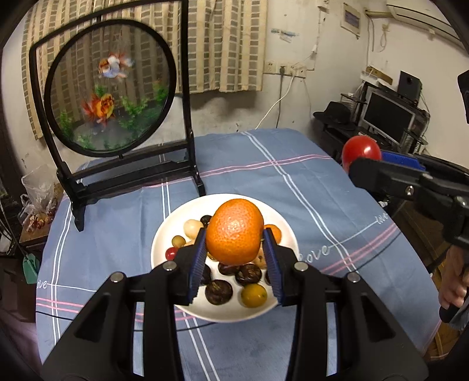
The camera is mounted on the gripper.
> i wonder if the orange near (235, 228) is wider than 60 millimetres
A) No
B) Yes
A
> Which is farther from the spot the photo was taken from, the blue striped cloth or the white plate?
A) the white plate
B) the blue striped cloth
B
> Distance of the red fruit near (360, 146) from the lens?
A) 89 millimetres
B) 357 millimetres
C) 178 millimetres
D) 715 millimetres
A
